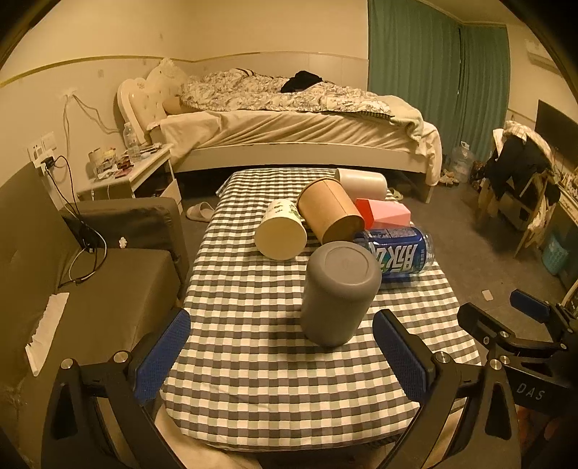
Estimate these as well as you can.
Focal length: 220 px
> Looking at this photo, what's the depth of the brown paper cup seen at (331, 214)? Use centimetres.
29.8
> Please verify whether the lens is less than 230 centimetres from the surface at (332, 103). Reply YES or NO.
YES.
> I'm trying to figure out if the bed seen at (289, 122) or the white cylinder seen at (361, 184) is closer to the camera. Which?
white cylinder
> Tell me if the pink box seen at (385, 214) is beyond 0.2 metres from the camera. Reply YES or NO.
YES.
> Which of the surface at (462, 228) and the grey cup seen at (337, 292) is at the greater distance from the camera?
surface at (462, 228)
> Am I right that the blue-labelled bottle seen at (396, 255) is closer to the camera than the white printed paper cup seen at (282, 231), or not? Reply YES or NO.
YES.
